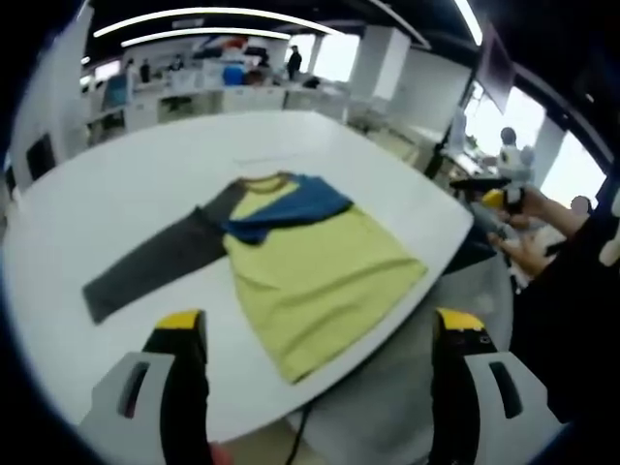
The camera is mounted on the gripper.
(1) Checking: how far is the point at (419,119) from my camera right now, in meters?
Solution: 3.876
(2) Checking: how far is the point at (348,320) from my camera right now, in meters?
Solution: 0.297
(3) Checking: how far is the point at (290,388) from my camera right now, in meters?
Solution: 0.204
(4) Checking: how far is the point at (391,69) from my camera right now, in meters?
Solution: 3.200
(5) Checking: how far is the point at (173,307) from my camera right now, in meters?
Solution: 0.237
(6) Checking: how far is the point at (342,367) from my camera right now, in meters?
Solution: 0.240
